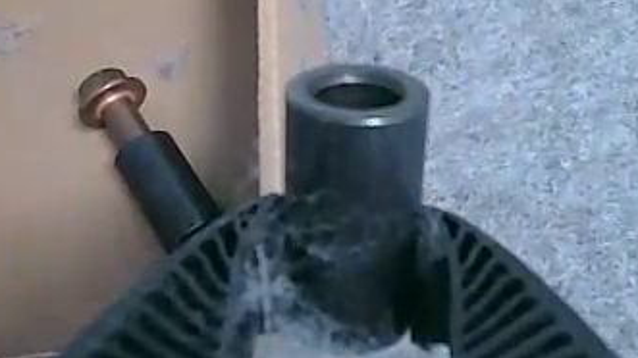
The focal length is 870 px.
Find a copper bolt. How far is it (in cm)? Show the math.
Position in the image: (108, 95)
Edges: (109, 68), (116, 146)
Size in the image = sqrt((116 - 109)**2 + (146 - 68)**2) = 78 px
Actual size ~ 2.4 cm
Depth = focal length * actual size / size in the image = 870 * 2.4 / 78 = 26.8 cm
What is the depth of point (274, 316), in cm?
10.8
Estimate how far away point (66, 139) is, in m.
0.27
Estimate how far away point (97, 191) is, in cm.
26.0
